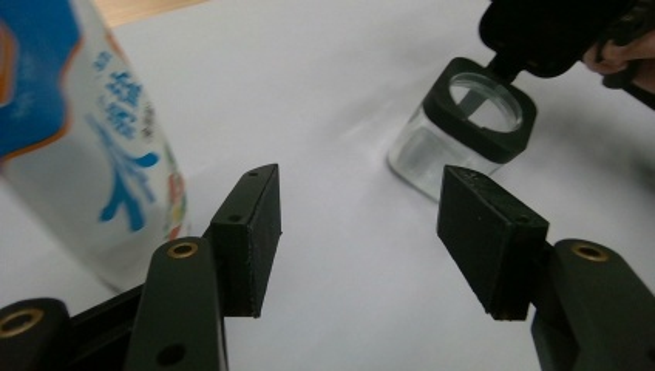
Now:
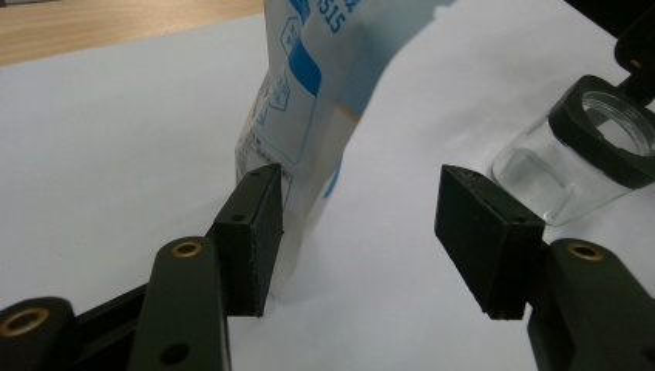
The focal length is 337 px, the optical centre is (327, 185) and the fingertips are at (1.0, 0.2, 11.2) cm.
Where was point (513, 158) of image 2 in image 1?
[411, 142]
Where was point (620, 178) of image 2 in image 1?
[490, 156]
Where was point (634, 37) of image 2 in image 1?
[495, 19]
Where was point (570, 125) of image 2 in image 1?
[440, 111]
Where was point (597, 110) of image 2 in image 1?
[472, 89]
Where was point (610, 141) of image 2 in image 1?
[476, 121]
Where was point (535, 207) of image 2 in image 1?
[432, 190]
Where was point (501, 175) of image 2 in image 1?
[396, 162]
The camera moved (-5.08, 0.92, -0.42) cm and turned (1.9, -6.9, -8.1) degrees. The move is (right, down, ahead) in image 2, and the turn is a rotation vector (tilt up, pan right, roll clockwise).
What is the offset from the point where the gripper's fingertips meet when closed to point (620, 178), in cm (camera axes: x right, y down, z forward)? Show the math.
In image 1: (490, 156)
Lens distortion: small
Corrected for the turn = (490, 156) rotated by (-1.9, 6.9, 8.1) degrees = (545, 193)
Shift in x = 545 − 620 = -75 px
Pixels from centre = 545 − 327 = 218 px
Depth = (focal length × move right − pixels from centre × move ahead) / shift = (337 × (-5.08) − 218 × (-0.42)) / (-75) = (-1711.96 − (-91.56)) / (-75) = -1620.4 / (-75) = 21.6 cm
Right of the camera ≈ 19.0 cm
Down from the camera ≈ -0.5 cm
Offset = (right, down, depth) − fingertips = (19.0, -0.5, 21.6) − (1.0, 0.2, 11.2) = (18.0, -0.7, 10.4) cm
Would closing now pinch that exact spot? no
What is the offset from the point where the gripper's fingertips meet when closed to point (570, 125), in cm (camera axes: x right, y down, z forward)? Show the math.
In image 1: (440, 111)
Lens distortion: small
Corrected for the turn = (440, 111) rotated by (-1.9, 6.9, 8.1) degrees = (495, 139)
Shift in x = 495 − 570 = -75 px
Pixels from centre = 495 − 327 = 168 px
Depth = (focal length × move right − pixels from centre × move ahead) / shift = (337 × (-5.08) − 168 × (-0.42)) / (-75) = (-1711.96 − (-70.56)) / (-75) = -1641.4 / (-75) = 21.9 cm
Right of the camera ≈ 16.0 cm
Down from the camera ≈ -3.9 cm
Offset = (right, down, depth) − fingertips = (16.0, -3.9, 21.9) − (1.0, 0.2, 11.2) = (15.0, -4.1, 10.7) cm
Would closing now pinch that exact spot? no
